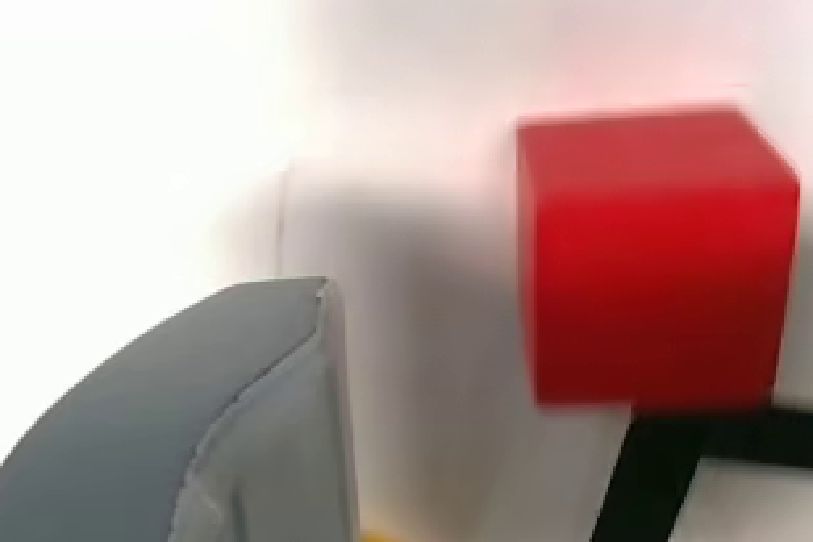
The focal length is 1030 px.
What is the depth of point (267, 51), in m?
0.188
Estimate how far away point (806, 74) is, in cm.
18.3
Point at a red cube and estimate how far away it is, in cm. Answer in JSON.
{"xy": [656, 217], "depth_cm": 15.7}
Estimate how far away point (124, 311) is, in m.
0.219
